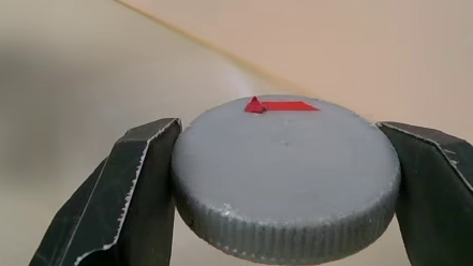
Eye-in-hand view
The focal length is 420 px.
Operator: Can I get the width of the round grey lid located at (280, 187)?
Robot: 43 millimeters.
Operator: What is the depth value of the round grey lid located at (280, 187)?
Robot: 78 millimeters.
